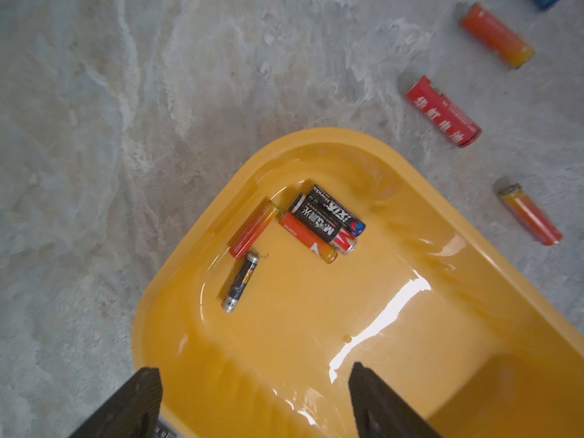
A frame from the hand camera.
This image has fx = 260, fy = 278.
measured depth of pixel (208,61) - 16.0 cm
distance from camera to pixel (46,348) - 17.6 cm
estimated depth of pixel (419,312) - 18.5 cm
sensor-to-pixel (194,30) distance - 15.8 cm
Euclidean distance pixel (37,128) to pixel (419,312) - 28.8 cm
